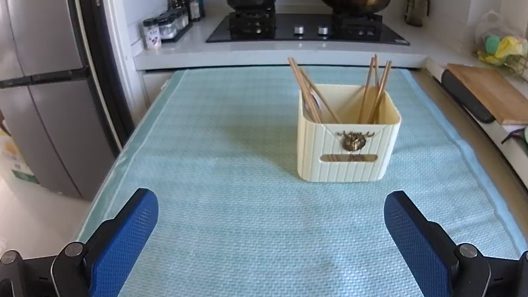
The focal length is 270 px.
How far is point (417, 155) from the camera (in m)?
0.49
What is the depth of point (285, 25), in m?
1.06
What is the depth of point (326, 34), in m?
0.94
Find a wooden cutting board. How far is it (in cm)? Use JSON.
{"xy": [499, 96], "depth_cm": 52.7}
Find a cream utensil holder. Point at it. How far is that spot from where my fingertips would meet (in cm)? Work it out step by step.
Where the fingertips would meet: pixel (269, 185), depth: about 13.1 cm
Cream utensil holder: pixel (348, 152), depth: about 40.6 cm
Forward = object depth - fingertip depth = 40.6 - 13.1 = 27.5 cm
Right of the fingertips: about 12.3 cm
Down from the fingertips: about 2.3 cm
Distance = sqrt(forward^2 + right^2 + down^2) = sqrt(27.5^2 + 12.3^2 + 2.3^2) = 30.2 cm
